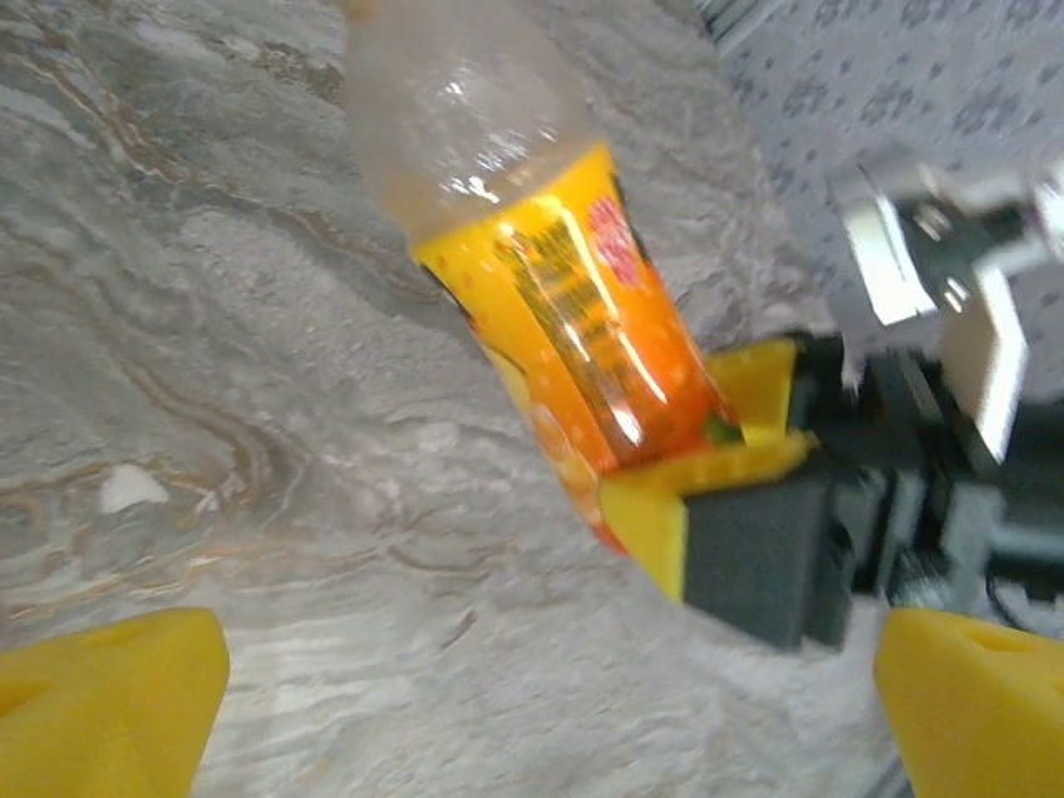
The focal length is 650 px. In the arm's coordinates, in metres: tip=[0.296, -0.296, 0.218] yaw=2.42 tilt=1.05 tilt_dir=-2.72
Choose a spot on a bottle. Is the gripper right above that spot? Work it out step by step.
Bottle: pixel (482, 150)
Going straight down, the gripper lands at: (227, 690)
Error right in the picture ~ -0.006 m (measured in the arm's xy plane; from this camera angle, the point appears right of the landing spot)
Error up in the picture ~ 0.112 m
Picture right, in the arm's axes = (cos(yaw), sin(yaw)) = (cos(2.42), sin(2.42)) = (-0.751, 0.661)
Picture up, in the arm's axes = (-sin(yaw), cos(yaw)) = (-0.661, -0.751)
Move = error right * picture right + error up * picture up = -0.006 * (-0.751, 0.661) + 0.112 * (-0.661, -0.751) = (-0.070, -0.088) m
New position = tip + move = (0.296, -0.296) + (-0.070, -0.088) = (0.226, -0.384) m
Length of the move = sqrt((-0.070)**2 + (-0.088)**2) = 0.112 m
Lined up (within 0.02 m)? 0.112 >= 0.02, so no
